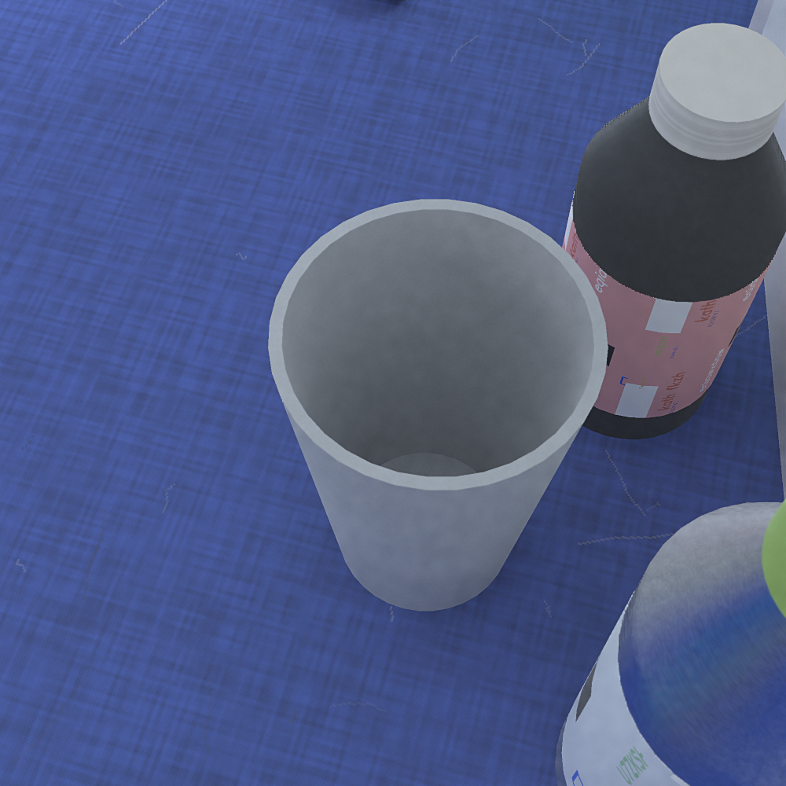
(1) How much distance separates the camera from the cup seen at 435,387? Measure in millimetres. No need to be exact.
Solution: 342 mm.
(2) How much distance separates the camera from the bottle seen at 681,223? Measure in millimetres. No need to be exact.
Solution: 291 mm.
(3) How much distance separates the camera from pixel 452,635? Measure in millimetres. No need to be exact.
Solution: 348 mm.
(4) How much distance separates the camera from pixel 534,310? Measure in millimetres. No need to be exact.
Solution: 294 mm.
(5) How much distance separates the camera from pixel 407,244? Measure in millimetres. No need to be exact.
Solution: 291 mm.
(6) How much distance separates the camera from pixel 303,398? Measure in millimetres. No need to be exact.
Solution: 290 mm.
